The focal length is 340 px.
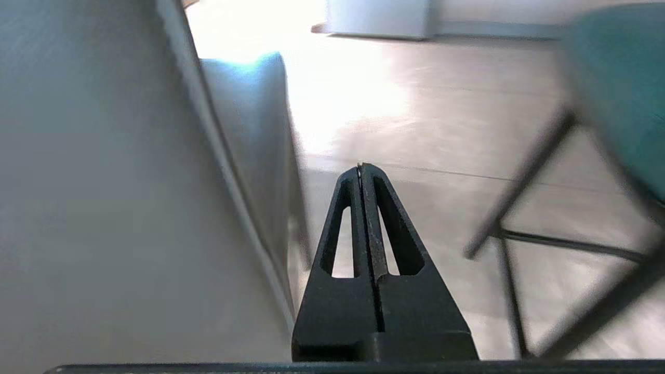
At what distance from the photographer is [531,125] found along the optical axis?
133.9 cm

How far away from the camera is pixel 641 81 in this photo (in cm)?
30.7

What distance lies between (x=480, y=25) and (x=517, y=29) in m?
0.203

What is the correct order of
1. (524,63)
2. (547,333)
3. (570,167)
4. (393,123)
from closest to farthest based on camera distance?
(547,333)
(570,167)
(393,123)
(524,63)

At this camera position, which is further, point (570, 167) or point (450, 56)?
point (450, 56)

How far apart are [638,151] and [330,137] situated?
1.090m

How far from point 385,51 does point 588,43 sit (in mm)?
1644

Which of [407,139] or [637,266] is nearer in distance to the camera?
[637,266]

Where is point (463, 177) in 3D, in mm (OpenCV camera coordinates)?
(440, -32, 1132)

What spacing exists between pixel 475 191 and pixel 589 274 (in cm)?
37.0

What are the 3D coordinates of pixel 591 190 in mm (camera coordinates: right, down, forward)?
(834, 13, 1067)

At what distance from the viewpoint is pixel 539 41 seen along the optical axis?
6.224 feet

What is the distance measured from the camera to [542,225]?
97.4 centimetres

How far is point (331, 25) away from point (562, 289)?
5.887 ft

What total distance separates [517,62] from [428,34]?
1.672 ft

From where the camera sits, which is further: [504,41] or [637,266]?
[504,41]

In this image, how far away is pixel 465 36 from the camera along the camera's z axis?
6.424ft

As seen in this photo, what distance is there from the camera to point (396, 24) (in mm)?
1901

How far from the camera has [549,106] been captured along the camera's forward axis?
1.435 metres

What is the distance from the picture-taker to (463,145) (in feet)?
4.137

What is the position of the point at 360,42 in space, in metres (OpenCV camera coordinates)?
(0.166, -0.896, 2.053)

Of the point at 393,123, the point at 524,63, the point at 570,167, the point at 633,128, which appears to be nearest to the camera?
the point at 633,128

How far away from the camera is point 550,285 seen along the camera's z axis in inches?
32.85
